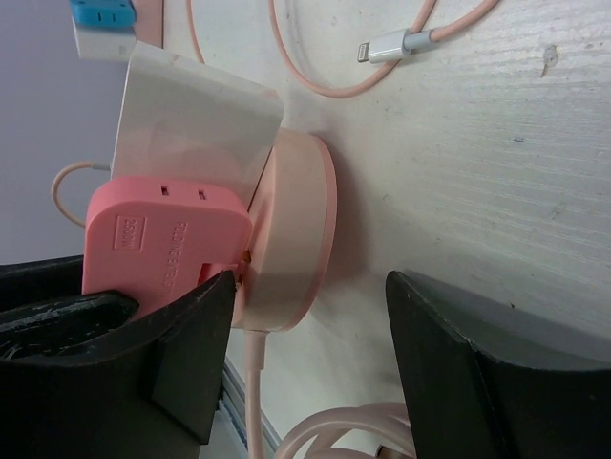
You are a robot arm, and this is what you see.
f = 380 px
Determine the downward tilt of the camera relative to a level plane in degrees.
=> about 30 deg
